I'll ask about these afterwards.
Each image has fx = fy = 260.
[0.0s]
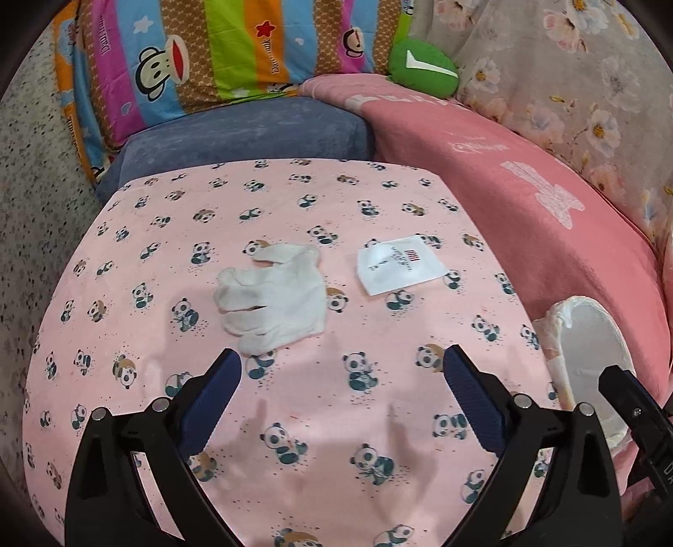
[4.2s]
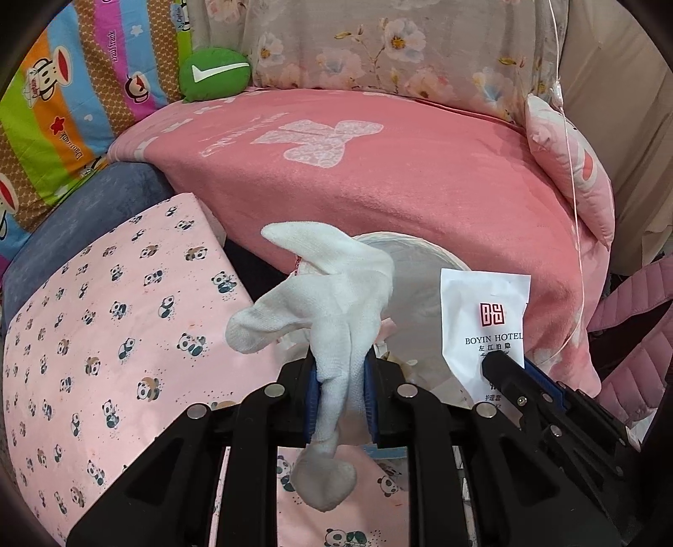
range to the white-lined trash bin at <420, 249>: 33.0 centimetres.
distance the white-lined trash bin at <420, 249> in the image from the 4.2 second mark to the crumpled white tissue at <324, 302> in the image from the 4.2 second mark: 25.6 centimetres.
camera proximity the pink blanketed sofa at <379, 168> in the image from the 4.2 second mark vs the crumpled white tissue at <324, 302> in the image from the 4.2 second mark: The crumpled white tissue.
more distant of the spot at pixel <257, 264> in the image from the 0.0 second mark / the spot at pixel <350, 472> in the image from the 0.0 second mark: The spot at pixel <257, 264> in the image from the 0.0 second mark.
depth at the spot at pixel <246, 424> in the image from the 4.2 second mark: 6.2 centimetres.
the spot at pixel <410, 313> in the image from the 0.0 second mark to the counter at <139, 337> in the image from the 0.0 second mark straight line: 27.8 centimetres.
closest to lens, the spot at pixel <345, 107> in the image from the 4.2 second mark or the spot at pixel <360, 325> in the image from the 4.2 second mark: The spot at pixel <360, 325> in the image from the 4.2 second mark.
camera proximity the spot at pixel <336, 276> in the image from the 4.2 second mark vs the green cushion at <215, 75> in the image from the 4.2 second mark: The spot at pixel <336, 276> in the image from the 4.2 second mark.
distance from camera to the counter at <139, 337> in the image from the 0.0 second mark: 19.5 centimetres.
